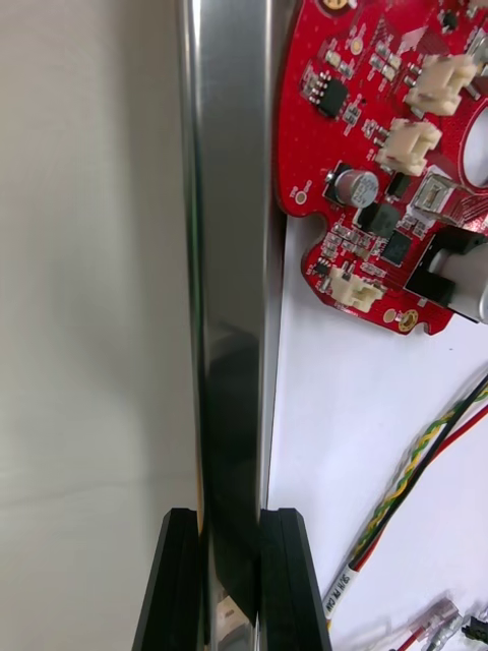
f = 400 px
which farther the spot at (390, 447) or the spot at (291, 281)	the spot at (390, 447)
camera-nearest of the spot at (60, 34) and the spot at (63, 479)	the spot at (60, 34)
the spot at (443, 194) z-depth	0.110m
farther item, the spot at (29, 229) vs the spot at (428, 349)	the spot at (428, 349)
